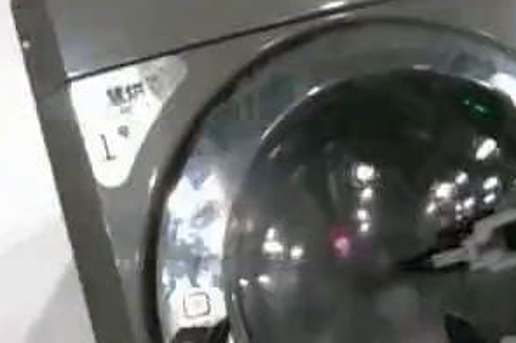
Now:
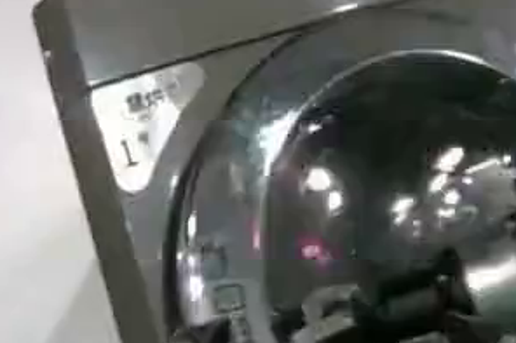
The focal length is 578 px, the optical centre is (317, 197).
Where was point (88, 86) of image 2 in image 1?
[67, 78]
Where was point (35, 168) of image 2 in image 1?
[14, 164]
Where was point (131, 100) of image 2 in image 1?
[111, 92]
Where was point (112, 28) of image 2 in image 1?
[93, 20]
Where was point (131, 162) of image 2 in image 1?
[110, 156]
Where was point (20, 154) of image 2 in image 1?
out of view
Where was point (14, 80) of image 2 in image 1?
out of view
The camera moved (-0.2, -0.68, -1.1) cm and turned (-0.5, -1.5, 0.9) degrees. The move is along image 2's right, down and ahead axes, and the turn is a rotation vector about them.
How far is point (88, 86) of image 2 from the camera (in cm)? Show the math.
In image 1: (67, 78)
Lens distortion: small
With the camera's turn undone = (67, 78) rotated by (0.5, 1.5, -0.9) degrees = (82, 78)
Parallax in y = 78 - 86 = -8 px, too small to triangulate
Depth by eye ≈ 64.8 cm
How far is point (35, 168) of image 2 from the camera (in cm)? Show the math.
In image 1: (14, 164)
Lens distortion: small
With the camera's turn undone = (14, 164) rotated by (0.5, 1.5, -0.9) degrees = (32, 164)
Parallax in y = 164 - 168 = -4 px, too small to triangulate
Depth by eye ≈ 139.5 cm
